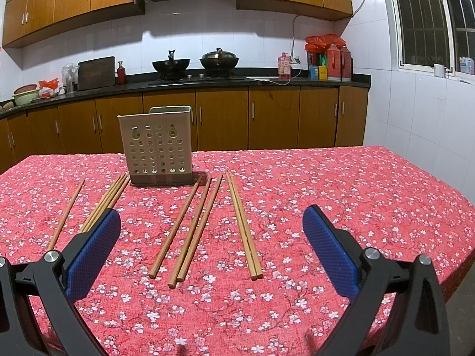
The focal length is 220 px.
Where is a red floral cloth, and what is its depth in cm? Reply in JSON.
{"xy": [221, 321], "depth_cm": 15.8}
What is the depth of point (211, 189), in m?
0.401
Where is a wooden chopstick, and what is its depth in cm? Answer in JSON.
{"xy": [166, 246], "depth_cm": 25.5}
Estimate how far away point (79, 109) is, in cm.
144.7
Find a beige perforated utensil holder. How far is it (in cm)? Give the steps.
Position in the image: (156, 140)
Opposite edges: (123, 148), (191, 145)
Size in the image = √((191 − 123)² + (148 − 145)²) = 68 px
Actual size ≈ 12.8 cm
Distance = focal length × actual size ÷ size in the image = 220 × 12.8 ÷ 68 = 41.4 cm
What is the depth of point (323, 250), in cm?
8.1
